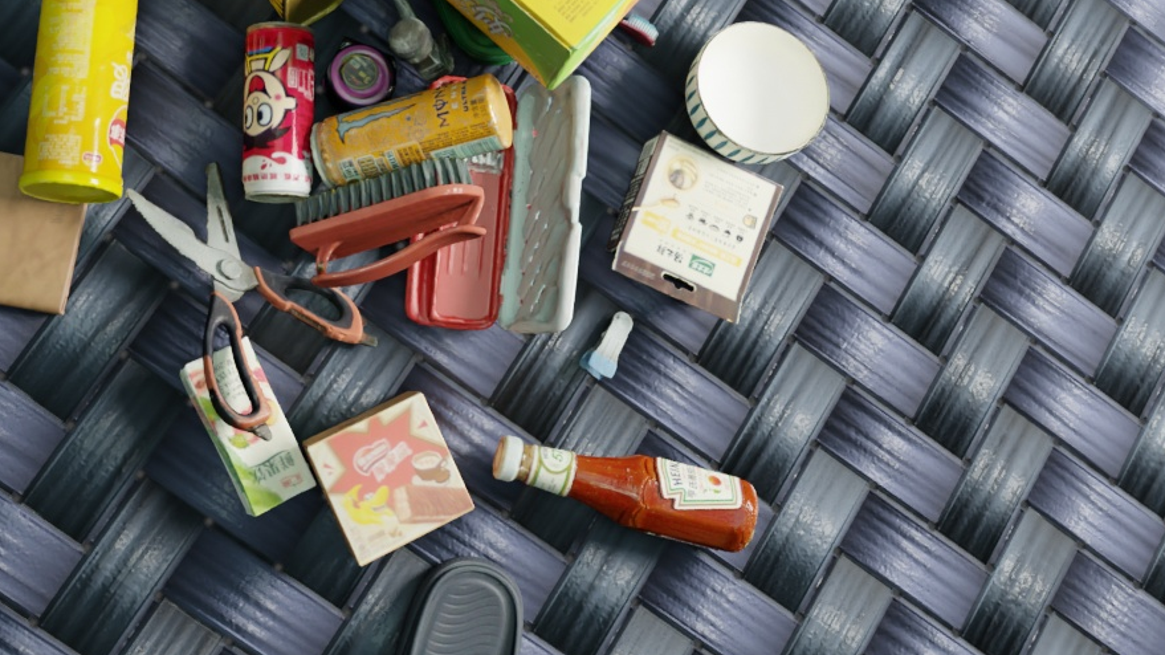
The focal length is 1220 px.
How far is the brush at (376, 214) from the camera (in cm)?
90.8
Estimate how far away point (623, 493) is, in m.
0.914
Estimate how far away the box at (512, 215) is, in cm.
95.4
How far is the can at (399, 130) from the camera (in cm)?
92.2
